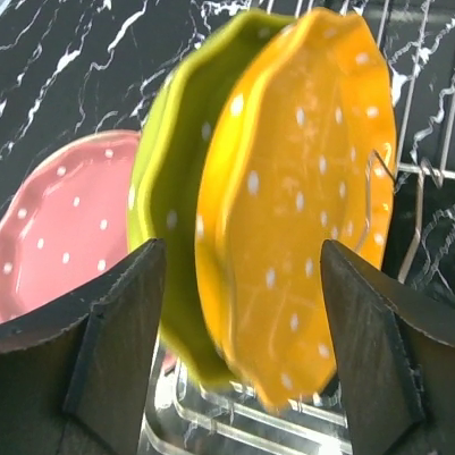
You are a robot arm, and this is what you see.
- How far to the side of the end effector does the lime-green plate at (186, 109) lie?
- Left: 2 cm
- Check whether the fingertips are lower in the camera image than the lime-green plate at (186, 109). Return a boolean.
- True
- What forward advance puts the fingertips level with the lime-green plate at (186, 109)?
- 5 cm
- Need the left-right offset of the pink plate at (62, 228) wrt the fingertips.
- Left: 15 cm
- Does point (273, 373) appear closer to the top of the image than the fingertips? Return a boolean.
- False
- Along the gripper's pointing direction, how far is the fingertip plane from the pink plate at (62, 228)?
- 13 cm
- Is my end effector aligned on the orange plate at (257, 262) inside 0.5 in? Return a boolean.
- False
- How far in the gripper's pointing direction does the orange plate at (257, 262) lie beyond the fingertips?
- 1 cm
